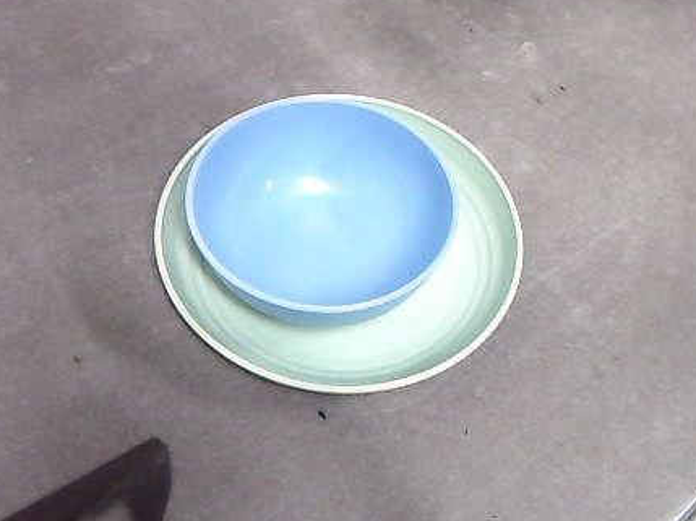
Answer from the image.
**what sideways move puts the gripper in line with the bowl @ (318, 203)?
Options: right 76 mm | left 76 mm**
left 76 mm

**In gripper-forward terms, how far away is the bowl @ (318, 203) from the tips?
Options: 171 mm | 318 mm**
318 mm

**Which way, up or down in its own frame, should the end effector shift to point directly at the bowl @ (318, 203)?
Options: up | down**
down

